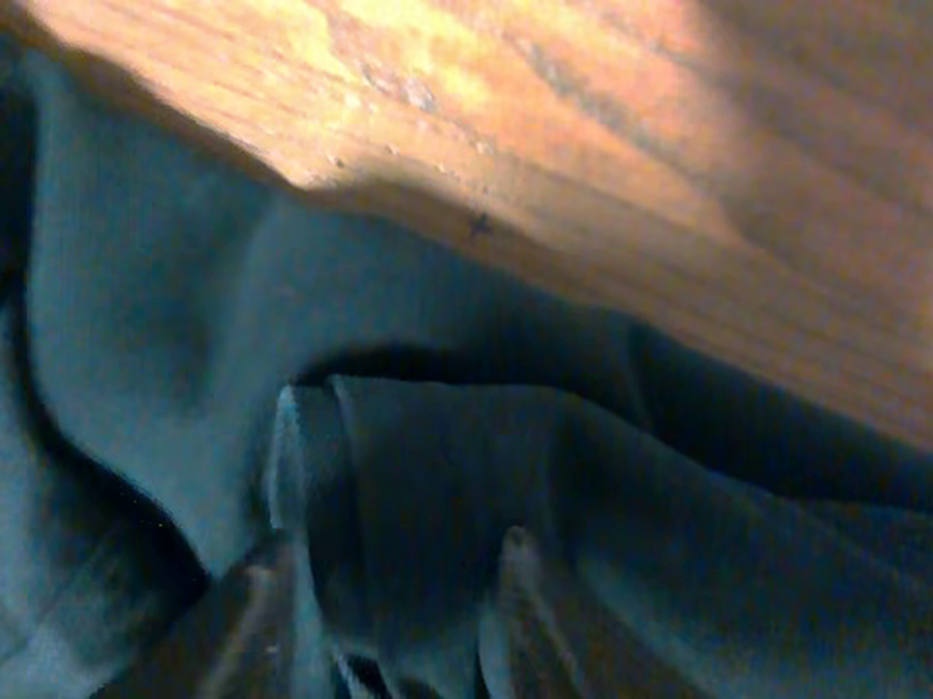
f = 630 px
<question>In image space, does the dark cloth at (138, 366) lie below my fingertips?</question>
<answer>no</answer>
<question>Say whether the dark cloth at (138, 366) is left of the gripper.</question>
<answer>yes</answer>
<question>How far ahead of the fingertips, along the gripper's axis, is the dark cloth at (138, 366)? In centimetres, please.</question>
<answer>3.3</answer>
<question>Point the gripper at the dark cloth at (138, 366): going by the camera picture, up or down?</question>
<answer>up</answer>
